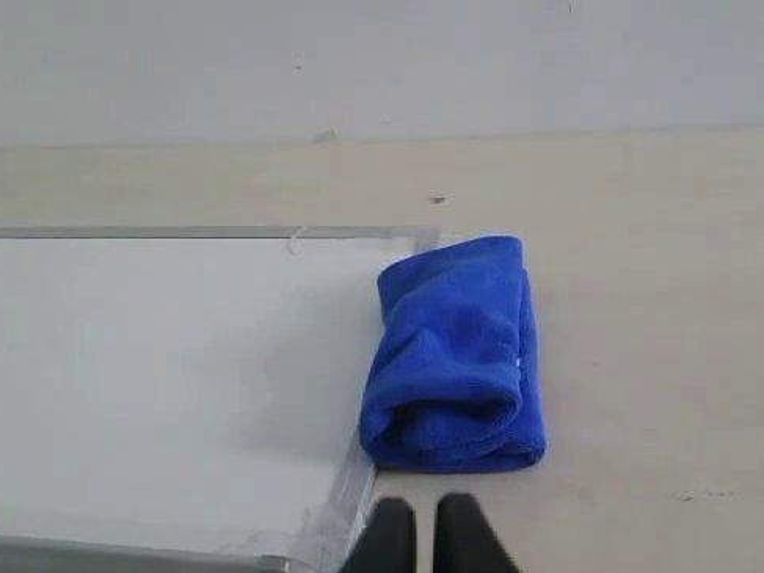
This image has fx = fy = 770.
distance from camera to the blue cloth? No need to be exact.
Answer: 35 cm
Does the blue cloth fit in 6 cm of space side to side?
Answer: no
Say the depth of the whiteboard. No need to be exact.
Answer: 42 cm
